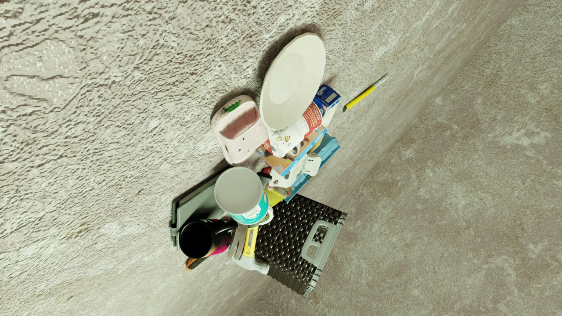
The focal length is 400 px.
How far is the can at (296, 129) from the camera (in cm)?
85.3
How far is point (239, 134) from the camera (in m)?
0.736
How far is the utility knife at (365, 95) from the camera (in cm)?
126.4
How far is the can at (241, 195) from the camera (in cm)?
88.3
